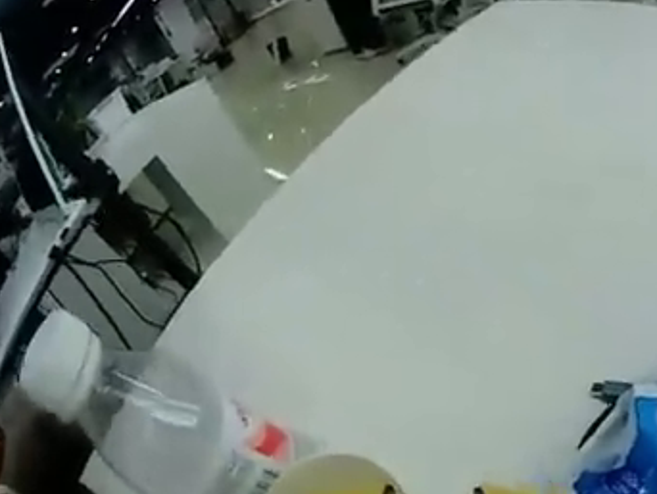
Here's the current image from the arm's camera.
**Is the bottle at [152, 433] less than 7 centimeters away from where the picture was taken?
(A) No
(B) Yes**
(A)

**how much deeper in the frame is the surface at [467, 114] than the cup at [325, 479]
(A) 126.8 centimeters
(B) 270.0 centimeters
(C) 59.6 centimeters
(D) 28.0 centimeters**
(D)

**Which of the surface at [429, 477] and the surface at [364, 270] is at the front, depth-wise?
(A) the surface at [429, 477]
(B) the surface at [364, 270]**
(A)

**Identify whichever of the surface at [206, 220] and the surface at [613, 477] lies farther from the camera.
(A) the surface at [206, 220]
(B) the surface at [613, 477]**
(A)

